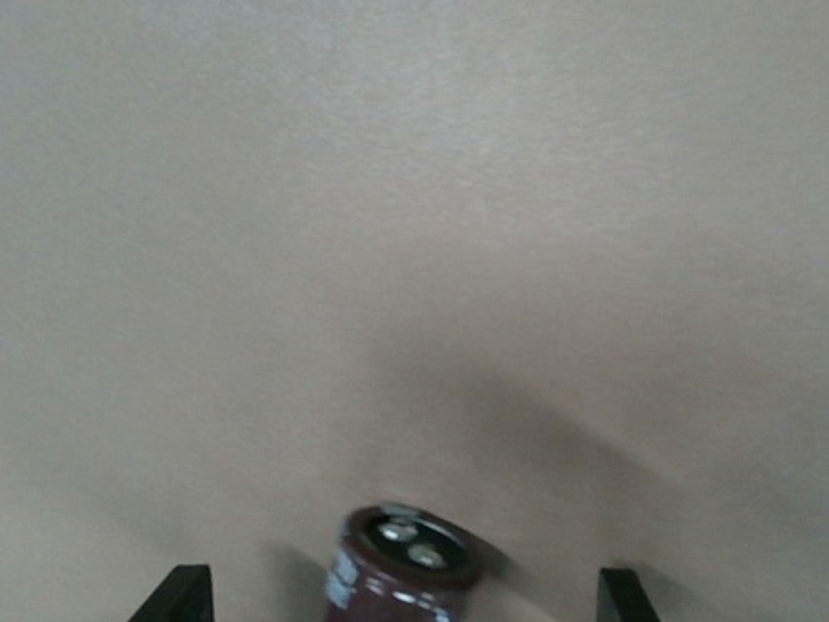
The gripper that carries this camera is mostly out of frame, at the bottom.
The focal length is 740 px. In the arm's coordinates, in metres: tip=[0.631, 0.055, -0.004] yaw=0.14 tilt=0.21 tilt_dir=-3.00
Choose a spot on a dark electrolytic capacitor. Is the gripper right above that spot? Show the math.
Dark electrolytic capacitor: at (403, 575)
Spot straight below the gripper: (403, 615)
Gap right in the image ≈ 0.007 m
Gap up in the image ≈ 0.019 m
Image right, in the arm's axes = (cos(yaw), sin(yaw)) = (cos(0.14), sin(0.14)) = (0.990, 0.140)
Image up, in the arm's axes = (-sin(yaw), cos(yaw)) = (-0.140, 0.990)
Move = gap right × image right + gap up × image up = 0.007 × (0.990, 0.140) + 0.019 × (-0.140, 0.990) = (0.004, 0.020) m
New position = tip + move = (0.631, 0.055) + (0.004, 0.020) = (0.635, 0.075) m
Distance to move = √(0.004² + 0.020²) = 0.02040 m
Lined up (within 0.02 m)? 0.02040 ≥ 0.02, so no
